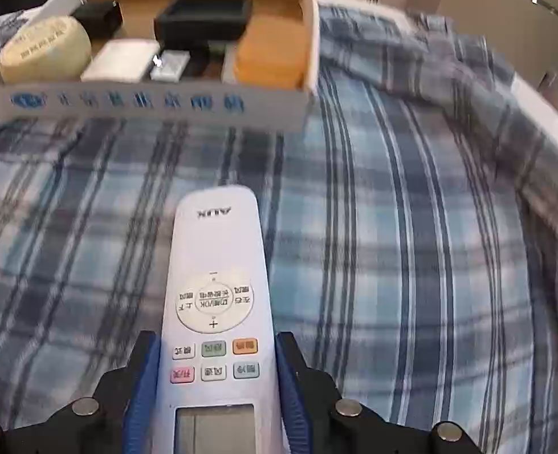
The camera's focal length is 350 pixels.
Depth-wise, which is further back, the box at column 157, row 101 or the white remote at column 214, row 355? Reply in plain English.
I think the box.
How far does the camera sit from the surface at column 204, row 188? Reply in plain English.
That's 19 cm.
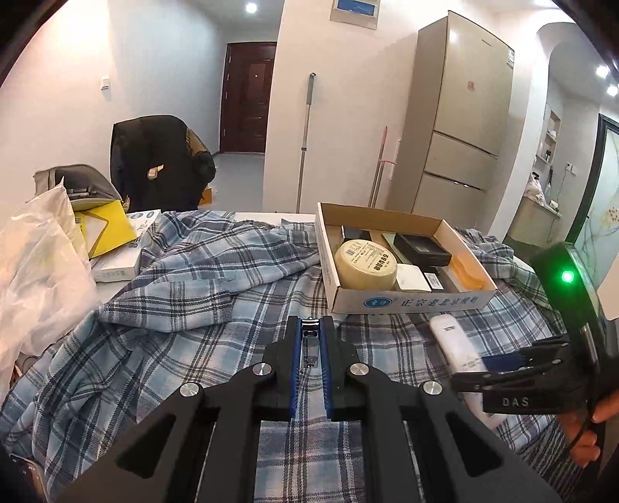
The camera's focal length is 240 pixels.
Depth-wise, which is further back, the surface at column 218, row 197 or the surface at column 180, row 344? Reply in plain English.
I think the surface at column 218, row 197.
How far does the camera sit from the surface at column 255, row 369? Reply in plain English.
That's 8 cm.
